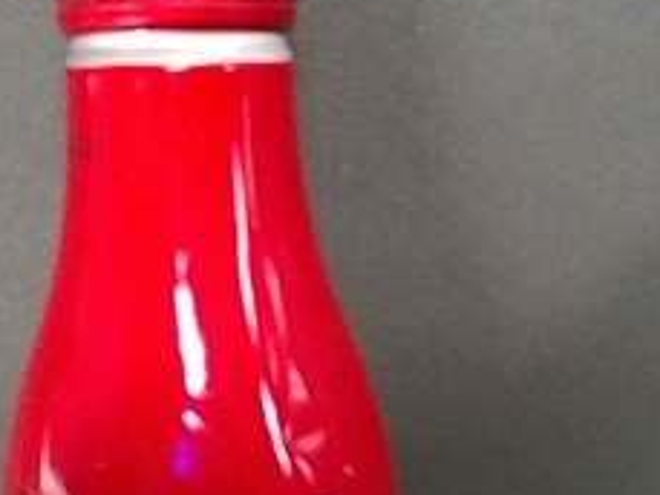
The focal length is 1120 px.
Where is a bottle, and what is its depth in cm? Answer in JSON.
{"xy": [197, 487], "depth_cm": 11.8}
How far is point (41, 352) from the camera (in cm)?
12.8
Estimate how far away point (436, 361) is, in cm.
16.3
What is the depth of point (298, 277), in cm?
12.5
